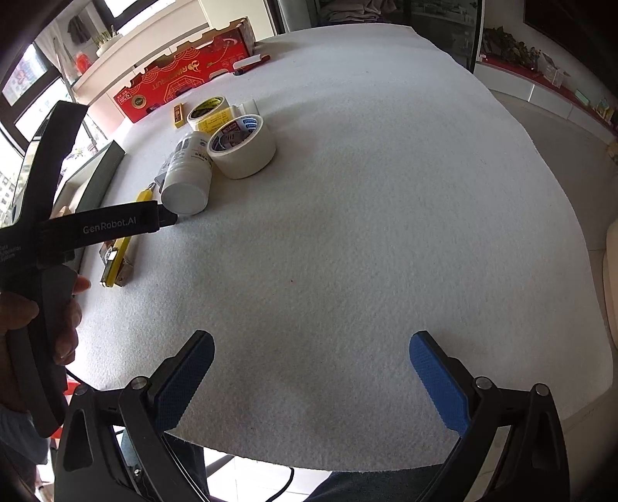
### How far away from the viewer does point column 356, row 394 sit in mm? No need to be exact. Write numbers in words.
one hundred seven millimetres

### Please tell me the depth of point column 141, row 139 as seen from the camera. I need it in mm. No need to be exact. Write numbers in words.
two hundred eighty millimetres

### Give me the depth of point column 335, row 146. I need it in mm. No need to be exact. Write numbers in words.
one hundred seventy-seven millimetres

